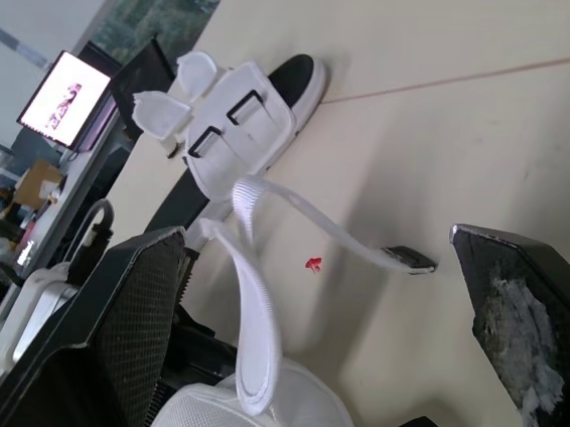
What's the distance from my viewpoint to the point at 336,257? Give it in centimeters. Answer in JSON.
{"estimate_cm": 22.8}

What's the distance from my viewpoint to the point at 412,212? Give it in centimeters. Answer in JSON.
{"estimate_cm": 20.2}

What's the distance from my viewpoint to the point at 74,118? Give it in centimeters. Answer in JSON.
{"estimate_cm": 152.2}

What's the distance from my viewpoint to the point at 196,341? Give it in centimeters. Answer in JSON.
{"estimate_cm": 21.7}

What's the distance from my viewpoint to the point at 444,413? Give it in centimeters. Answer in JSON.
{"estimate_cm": 14.8}

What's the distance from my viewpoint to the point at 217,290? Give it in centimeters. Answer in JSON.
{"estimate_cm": 30.9}

